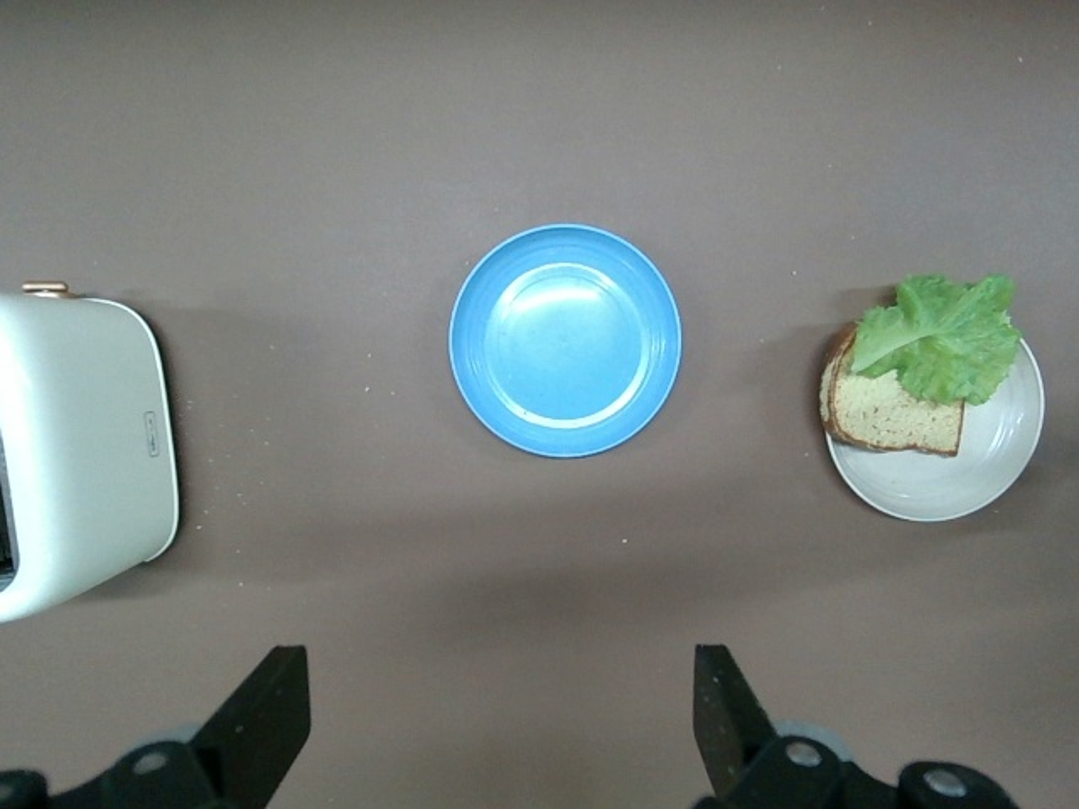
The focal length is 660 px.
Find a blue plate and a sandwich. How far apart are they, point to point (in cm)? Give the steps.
Blue plate: pixel (563, 324), depth ≈ 57.5 cm
Sandwich: pixel (928, 358), depth ≈ 55.1 cm
Offset across the image ≈ 31.0 cm
Depth offset = 57.5 − 55.1 = 2.4 cm
Distance = √(offset across the image² + depth offset²) = √(31.0² + 2.4²) = 31.1 cm
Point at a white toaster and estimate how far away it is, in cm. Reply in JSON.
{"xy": [88, 462], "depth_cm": 45.7}
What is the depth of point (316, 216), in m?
0.567
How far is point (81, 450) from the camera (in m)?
0.452
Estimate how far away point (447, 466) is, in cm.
59.1
